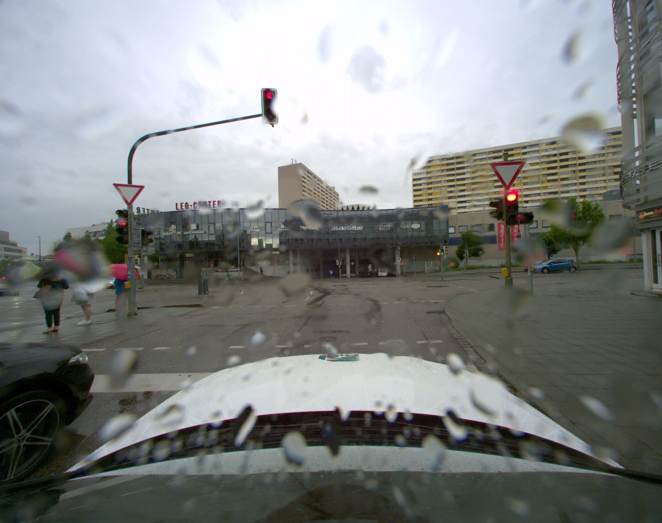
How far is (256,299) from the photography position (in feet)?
38.7

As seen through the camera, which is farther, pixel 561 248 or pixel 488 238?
pixel 488 238

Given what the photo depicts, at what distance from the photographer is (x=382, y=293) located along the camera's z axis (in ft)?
41.4

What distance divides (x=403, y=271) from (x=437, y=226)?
1309 cm

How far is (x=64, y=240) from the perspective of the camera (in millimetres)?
69590

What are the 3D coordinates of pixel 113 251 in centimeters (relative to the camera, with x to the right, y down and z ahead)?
(-4723, -185, 5275)

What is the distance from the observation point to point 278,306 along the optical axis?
30.6ft

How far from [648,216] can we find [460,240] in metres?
45.4

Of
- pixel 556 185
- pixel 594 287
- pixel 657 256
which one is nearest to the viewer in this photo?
pixel 556 185

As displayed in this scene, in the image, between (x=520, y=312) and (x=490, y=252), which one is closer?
(x=520, y=312)

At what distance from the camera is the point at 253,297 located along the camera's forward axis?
12835 millimetres

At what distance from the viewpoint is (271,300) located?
11.2 m

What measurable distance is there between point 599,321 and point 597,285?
9890 mm

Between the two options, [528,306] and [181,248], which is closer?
[528,306]

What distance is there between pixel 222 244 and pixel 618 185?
1761 inches

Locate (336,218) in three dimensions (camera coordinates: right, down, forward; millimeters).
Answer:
(171, -7781, 46831)

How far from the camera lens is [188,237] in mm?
42675

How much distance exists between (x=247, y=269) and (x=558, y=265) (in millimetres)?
45045

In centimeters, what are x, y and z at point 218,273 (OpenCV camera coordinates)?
(-2018, 228, 4259)

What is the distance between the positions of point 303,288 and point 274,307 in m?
8.50

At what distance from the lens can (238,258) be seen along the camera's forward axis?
4958 centimetres

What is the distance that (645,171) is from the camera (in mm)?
8282

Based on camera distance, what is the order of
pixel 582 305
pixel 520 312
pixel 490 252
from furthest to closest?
pixel 490 252, pixel 582 305, pixel 520 312
